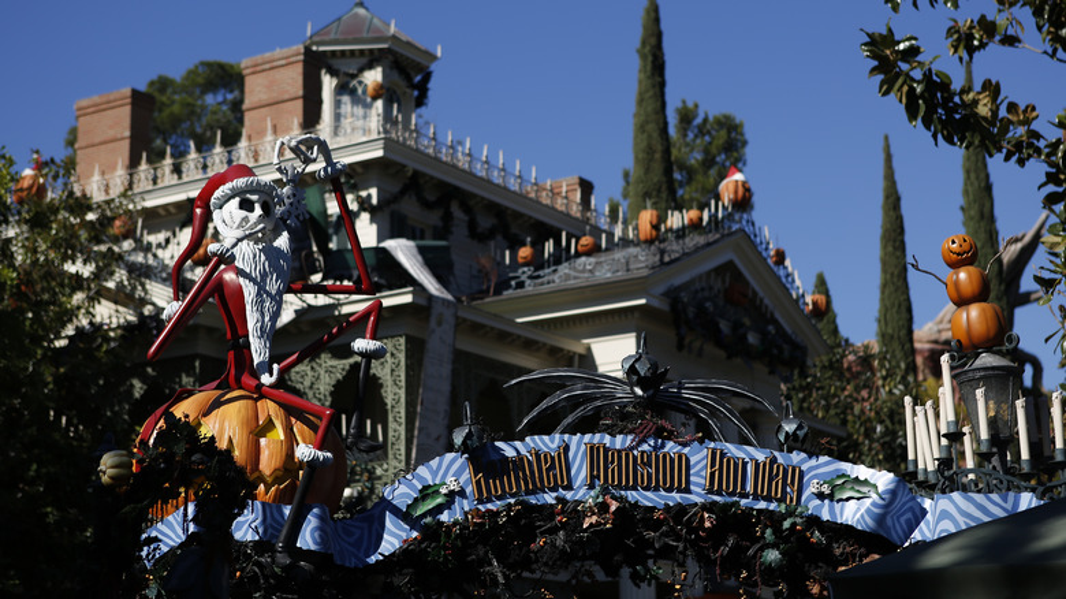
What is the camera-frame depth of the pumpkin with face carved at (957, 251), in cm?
1306.2
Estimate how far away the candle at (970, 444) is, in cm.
1181.2
